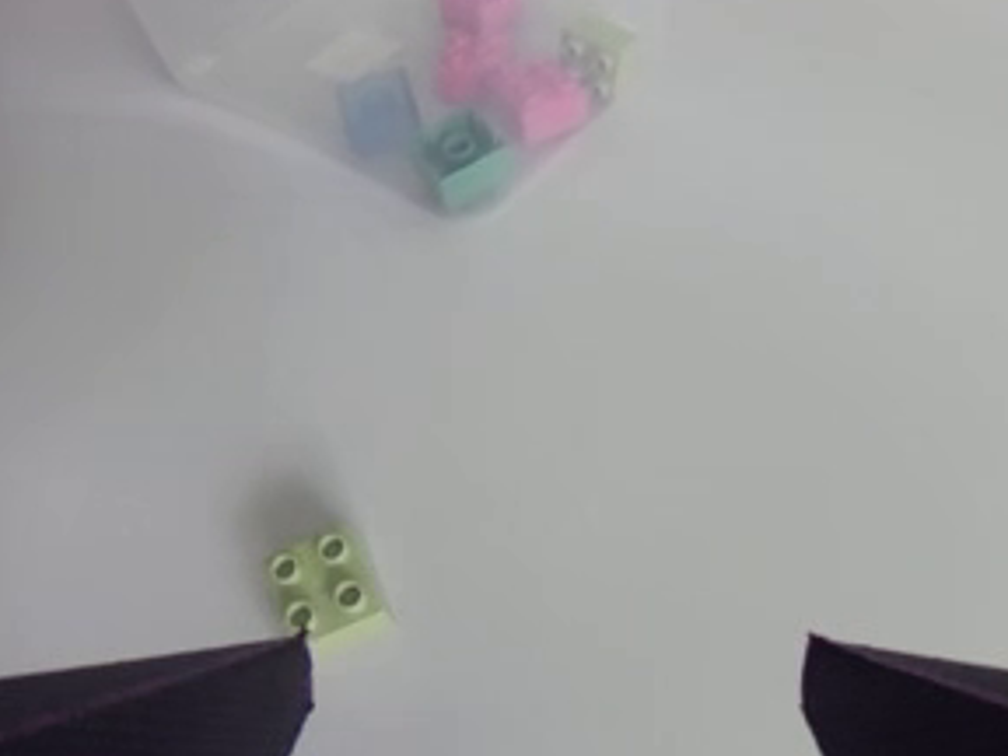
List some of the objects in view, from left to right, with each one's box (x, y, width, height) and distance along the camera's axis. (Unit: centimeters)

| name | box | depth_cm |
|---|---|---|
| light green toy block | [266, 532, 126, 116] | 22.8 |
| light blue toy block | [336, 66, 84, 92] | 26.7 |
| teal toy block | [420, 112, 94, 102] | 28.6 |
| pink toy block | [434, 32, 74, 73] | 23.0 |
| pink toy block | [490, 60, 102, 87] | 28.6 |
| light green toy block | [560, 14, 77, 91] | 29.1 |

